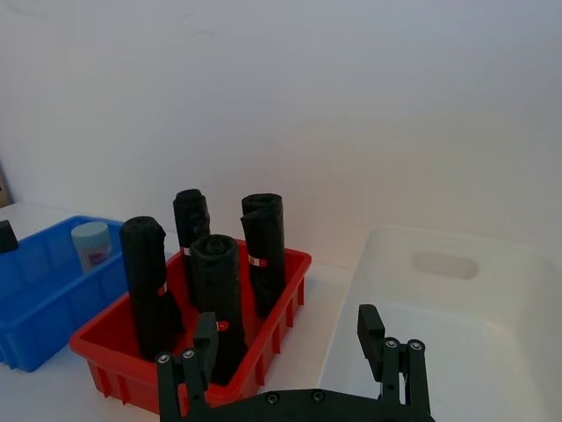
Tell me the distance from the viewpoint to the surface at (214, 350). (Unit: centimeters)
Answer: 15.3 cm
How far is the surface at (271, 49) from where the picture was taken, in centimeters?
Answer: 48.0 cm
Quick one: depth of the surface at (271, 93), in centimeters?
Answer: 50.4 cm
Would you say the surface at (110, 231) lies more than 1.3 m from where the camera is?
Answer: No
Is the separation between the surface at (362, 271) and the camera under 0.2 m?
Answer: No
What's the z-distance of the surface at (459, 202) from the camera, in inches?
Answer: 18.1 in
